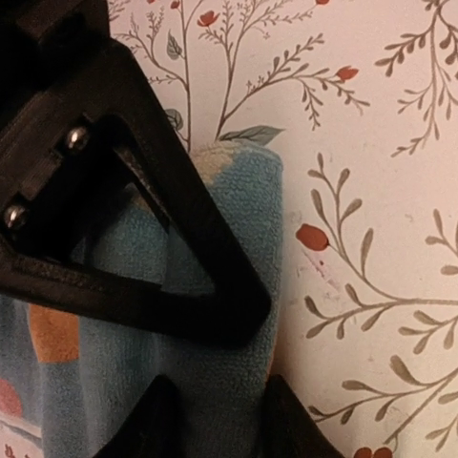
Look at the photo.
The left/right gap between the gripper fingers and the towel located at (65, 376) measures 61mm left.
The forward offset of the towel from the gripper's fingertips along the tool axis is 11mm.
